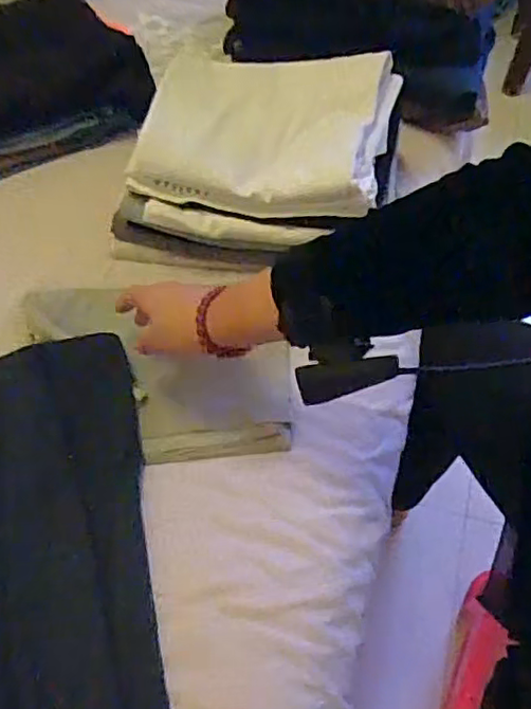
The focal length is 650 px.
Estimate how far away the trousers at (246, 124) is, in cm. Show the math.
Edge pixels: (136, 138), (386, 140)
Real size ≈ 24.3 cm
Size in pixels = √((386 − 136)² + (140 − 138)²) = 250 px
Depth = focal length × real size / size in pixels = 650 × 24.3 / 250 = 63.2 cm
